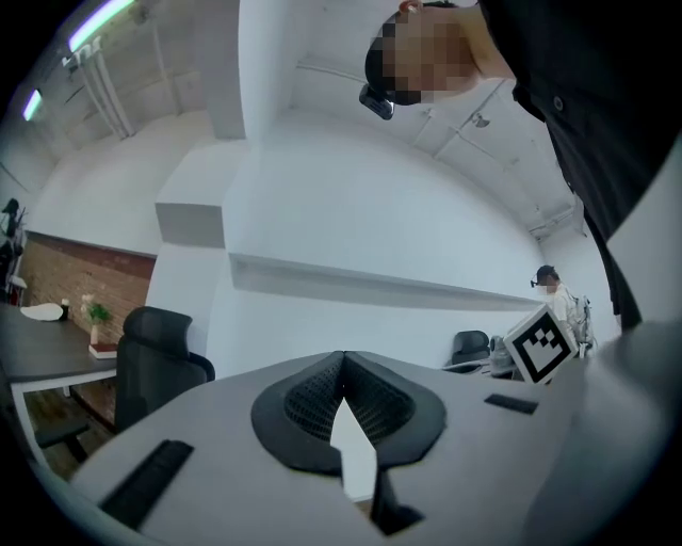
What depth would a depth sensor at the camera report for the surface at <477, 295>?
about 123.7 centimeters
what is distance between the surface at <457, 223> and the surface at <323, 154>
about 130.7 centimeters
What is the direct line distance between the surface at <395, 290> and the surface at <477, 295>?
about 94.0 centimeters
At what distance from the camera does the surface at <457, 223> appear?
about 127.4 centimeters
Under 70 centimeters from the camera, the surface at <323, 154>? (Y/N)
N
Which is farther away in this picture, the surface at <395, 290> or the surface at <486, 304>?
the surface at <486, 304>
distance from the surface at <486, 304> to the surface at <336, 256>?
about 162.2 centimeters
